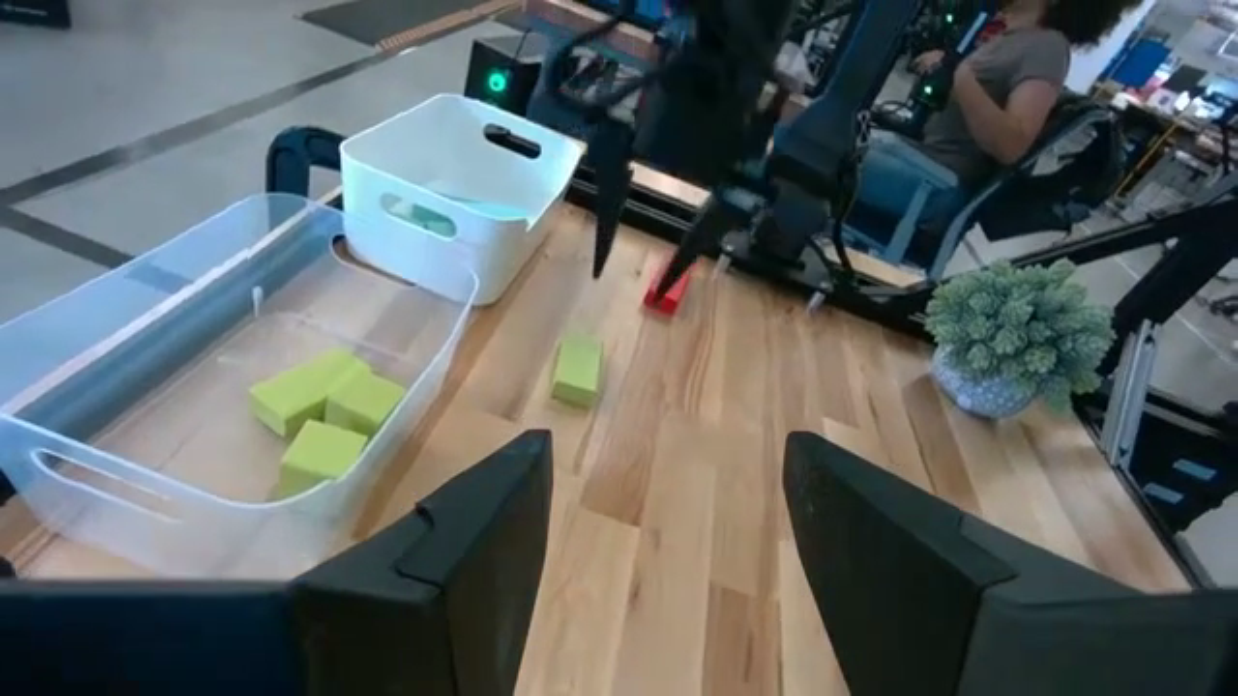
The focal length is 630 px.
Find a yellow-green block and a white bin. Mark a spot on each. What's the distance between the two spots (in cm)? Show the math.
Yellow-green block: at (362, 399), depth: about 32.4 cm
White bin: at (449, 209), depth: about 41.9 cm
Offset in the image plane: about 12.1 cm
Depth offset = 41.9 - 32.4 = 9.5 cm
Total distance = sqrt(offset in the image plane^2 + depth offset^2) = sqrt(12.1^2 + 9.5^2) = 15.4 cm
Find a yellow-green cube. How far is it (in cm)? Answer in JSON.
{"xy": [291, 395], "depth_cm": 32.8}
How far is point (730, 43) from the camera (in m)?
0.32
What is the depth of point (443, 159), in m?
0.57
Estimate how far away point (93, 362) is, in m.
0.28
